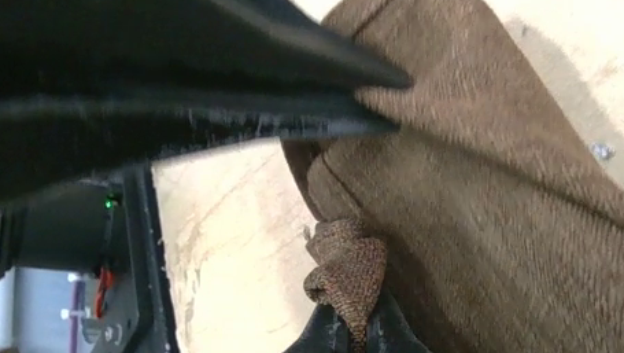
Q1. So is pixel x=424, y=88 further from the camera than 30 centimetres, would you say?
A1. no

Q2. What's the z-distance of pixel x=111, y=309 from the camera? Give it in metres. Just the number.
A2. 0.400

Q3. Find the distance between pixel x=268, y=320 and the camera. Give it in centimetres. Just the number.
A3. 24.9

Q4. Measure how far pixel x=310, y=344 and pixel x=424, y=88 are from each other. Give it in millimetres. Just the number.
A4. 64

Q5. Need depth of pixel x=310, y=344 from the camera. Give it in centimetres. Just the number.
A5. 10.2

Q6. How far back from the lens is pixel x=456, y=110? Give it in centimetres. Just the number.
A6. 12.4

